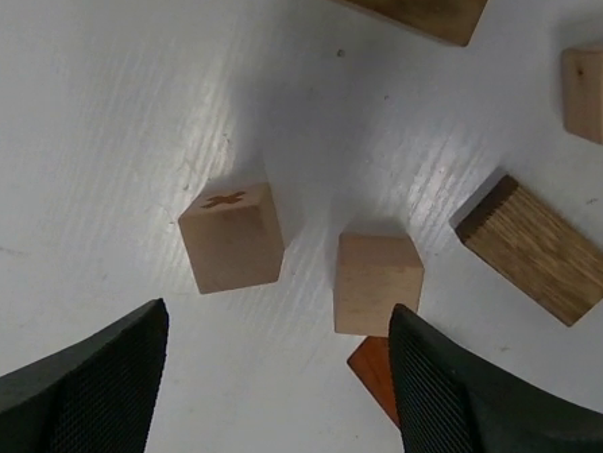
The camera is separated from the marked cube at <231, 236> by 18.5 centimeters.
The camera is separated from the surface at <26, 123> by 20.4 centimeters.
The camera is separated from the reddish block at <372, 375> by 22.5 centimeters.
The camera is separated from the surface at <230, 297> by 22.6 centimeters.
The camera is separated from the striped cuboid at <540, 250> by 19.8 centimeters.
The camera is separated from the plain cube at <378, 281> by 18.9 centimeters.
